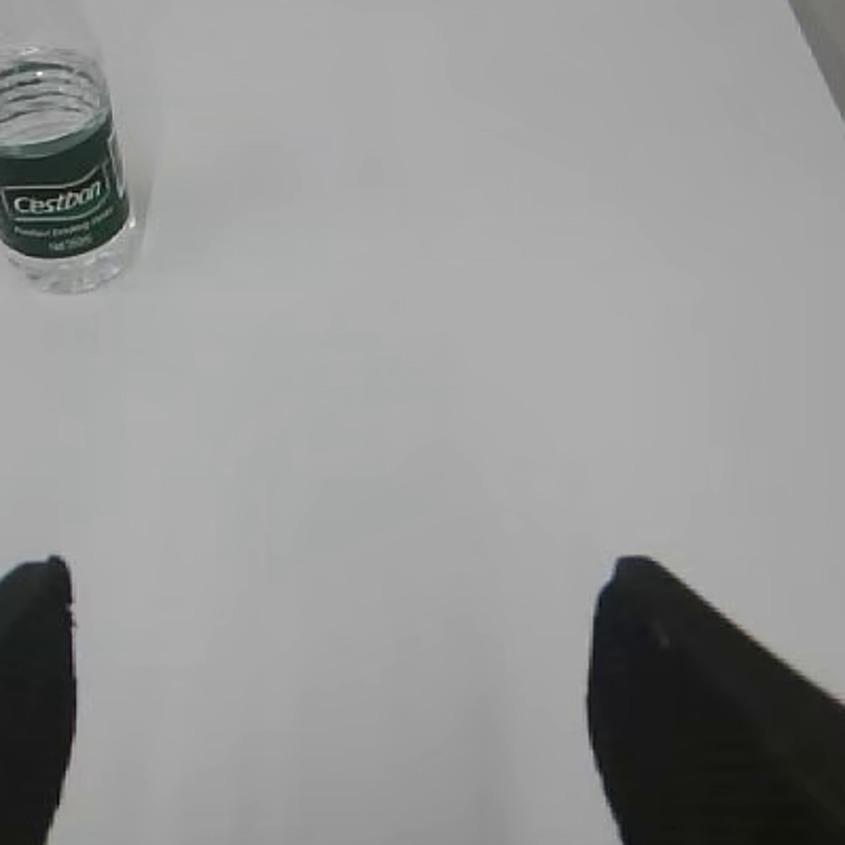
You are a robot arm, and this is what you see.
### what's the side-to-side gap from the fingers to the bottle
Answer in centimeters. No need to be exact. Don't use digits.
Ten centimetres left.

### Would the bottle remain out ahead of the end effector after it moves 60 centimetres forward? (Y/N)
N.

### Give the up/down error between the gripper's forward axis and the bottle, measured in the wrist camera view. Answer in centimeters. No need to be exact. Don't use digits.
Three centimetres up.

